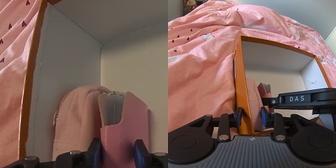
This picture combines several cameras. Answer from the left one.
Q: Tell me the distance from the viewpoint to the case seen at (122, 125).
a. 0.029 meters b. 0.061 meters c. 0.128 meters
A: c. 0.128 meters
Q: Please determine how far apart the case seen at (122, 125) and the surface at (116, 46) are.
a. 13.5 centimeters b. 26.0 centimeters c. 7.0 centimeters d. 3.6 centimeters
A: a. 13.5 centimeters
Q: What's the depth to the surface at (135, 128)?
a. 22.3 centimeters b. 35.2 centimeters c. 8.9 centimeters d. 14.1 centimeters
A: d. 14.1 centimeters
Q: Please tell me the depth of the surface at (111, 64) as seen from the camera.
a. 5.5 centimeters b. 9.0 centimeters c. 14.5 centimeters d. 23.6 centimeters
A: d. 23.6 centimeters
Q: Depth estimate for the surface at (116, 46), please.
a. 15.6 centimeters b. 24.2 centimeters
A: b. 24.2 centimeters
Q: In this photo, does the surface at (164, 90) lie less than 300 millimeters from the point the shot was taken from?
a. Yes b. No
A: a. Yes
